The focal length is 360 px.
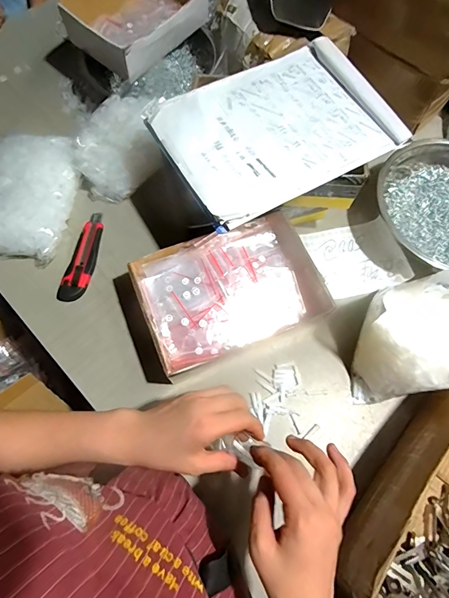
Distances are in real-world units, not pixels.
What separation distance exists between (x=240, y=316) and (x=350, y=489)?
25.1 cm

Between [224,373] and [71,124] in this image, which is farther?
[71,124]

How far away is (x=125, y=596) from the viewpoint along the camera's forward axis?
24.4 centimetres

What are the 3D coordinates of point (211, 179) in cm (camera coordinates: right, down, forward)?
(-1.7, -15.4, 45.9)

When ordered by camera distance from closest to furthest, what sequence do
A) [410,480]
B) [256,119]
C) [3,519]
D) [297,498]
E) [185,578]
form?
[3,519] < [185,578] < [297,498] < [410,480] < [256,119]

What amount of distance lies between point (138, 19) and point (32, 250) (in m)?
0.473

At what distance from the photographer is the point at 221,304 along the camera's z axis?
0.513 metres

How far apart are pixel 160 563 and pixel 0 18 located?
3.268 feet

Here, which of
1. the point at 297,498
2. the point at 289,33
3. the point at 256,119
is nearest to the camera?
the point at 297,498

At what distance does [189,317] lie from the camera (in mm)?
505

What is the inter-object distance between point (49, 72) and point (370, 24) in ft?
2.086

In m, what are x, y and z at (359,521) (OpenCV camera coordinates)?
(0.165, 0.272, 0.439)

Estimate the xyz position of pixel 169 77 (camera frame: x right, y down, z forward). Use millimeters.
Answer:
(-102, -413, 660)

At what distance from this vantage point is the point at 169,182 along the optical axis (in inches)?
24.59

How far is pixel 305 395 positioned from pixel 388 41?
0.607 metres

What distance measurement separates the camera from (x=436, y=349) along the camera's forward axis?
1.518 ft

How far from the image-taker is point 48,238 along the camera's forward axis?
54.5 centimetres

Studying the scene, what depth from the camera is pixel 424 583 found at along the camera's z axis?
42.4cm

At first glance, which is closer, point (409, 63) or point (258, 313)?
point (258, 313)

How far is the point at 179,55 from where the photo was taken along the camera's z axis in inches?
27.15

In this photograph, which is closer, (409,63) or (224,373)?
(224,373)

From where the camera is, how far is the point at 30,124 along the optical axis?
0.749m

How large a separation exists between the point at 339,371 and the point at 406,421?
110mm
